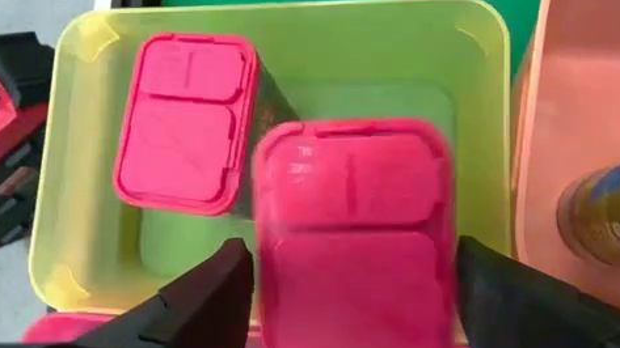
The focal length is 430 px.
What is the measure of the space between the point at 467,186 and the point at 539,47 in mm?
73

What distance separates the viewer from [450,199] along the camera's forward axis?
0.315ft

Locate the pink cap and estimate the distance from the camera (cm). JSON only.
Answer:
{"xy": [281, 262], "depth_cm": 9.7}

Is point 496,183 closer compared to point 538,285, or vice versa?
point 538,285

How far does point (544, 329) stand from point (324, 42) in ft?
0.536

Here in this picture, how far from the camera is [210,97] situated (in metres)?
0.148

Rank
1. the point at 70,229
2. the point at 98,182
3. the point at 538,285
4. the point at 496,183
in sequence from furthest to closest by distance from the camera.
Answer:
1. the point at 98,182
2. the point at 70,229
3. the point at 496,183
4. the point at 538,285

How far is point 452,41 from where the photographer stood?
0.612 ft

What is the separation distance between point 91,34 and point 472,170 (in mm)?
183

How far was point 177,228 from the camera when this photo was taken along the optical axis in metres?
0.231

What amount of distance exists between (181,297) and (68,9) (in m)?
1.534

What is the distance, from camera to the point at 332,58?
0.699ft

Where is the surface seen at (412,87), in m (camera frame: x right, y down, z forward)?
(0.053, -0.045, 0.223)

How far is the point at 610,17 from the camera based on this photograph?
0.196 meters

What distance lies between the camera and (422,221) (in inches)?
3.73

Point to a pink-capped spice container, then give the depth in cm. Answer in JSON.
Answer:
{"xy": [355, 249], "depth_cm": 9.6}

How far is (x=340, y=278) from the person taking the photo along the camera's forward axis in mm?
96

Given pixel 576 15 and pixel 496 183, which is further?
pixel 576 15

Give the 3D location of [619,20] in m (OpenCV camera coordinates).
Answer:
(0.144, -0.071, 0.197)

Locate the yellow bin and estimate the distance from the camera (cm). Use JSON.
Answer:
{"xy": [85, 172], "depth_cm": 19.4}
